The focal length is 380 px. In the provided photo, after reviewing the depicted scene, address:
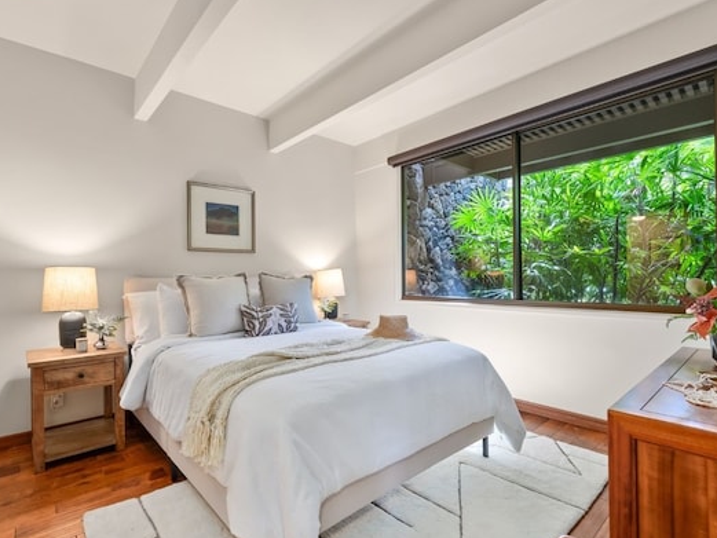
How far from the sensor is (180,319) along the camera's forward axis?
272cm

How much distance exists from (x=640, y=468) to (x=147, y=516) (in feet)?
6.62

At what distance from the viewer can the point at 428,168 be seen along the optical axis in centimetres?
418

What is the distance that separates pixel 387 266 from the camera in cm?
445

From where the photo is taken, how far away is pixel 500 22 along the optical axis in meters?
2.08

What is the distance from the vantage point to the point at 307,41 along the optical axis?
2.63 m

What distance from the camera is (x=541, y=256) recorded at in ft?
10.7

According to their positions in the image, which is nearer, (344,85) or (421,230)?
(344,85)

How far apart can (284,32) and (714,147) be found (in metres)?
2.84

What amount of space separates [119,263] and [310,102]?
2.12m

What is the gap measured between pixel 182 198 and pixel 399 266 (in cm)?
238

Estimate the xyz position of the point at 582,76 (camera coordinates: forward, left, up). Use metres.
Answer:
(2.89, -1.64, 1.42)

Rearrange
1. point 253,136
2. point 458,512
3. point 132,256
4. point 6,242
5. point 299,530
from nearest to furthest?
point 299,530
point 458,512
point 6,242
point 132,256
point 253,136

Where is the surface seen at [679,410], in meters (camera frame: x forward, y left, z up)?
(1.08, -0.88, -0.39)

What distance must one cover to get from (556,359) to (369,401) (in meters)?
2.10

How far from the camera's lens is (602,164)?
2988 millimetres

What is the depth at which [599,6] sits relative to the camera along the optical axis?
238 centimetres

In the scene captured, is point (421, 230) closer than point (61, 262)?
No

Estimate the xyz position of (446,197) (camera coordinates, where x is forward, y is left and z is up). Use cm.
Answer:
(404, -92, 75)

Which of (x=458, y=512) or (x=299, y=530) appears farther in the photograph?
(x=458, y=512)

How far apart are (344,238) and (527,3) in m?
3.03

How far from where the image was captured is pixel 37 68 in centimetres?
261

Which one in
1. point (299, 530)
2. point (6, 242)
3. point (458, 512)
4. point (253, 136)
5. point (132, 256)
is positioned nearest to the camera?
point (299, 530)
